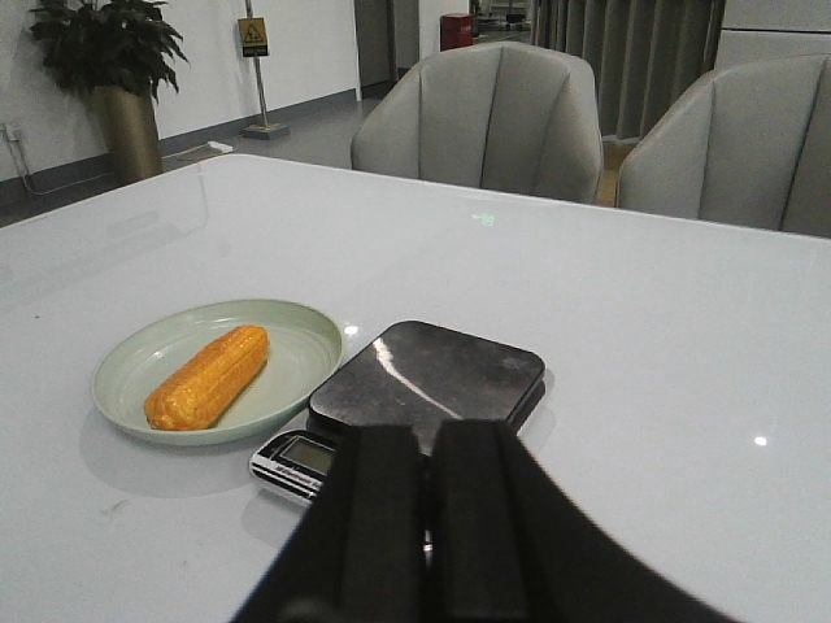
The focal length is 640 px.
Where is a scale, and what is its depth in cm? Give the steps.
Position in the image: (423, 383)
Edge pixels: (264, 444), (528, 351)
Size in pixels = √((528 - 264)² + (444 - 351)²) = 280 px
True size ≈ 20.8 cm
Distance from the camera = focal length × true size / size in pixels = 640 × 20.8 / 280 = 47.5 cm
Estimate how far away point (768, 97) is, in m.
1.008
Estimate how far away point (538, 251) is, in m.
0.764
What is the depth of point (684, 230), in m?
0.806
